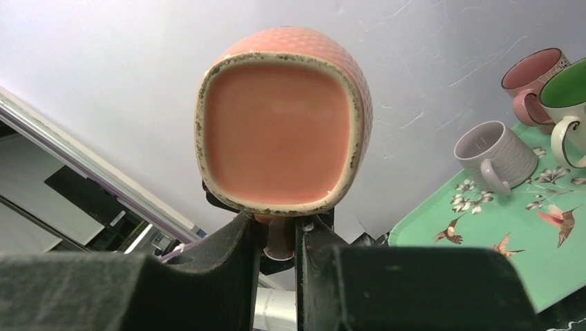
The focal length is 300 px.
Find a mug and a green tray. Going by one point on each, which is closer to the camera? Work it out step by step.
Mug: pixel (497, 158), depth ≈ 47.6 cm
Green tray: pixel (550, 265), depth ≈ 37.9 cm
Comparison: 37.9 < 47.6
Answer: green tray
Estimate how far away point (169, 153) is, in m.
0.69
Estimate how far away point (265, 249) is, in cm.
12.7
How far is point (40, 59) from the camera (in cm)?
62.9
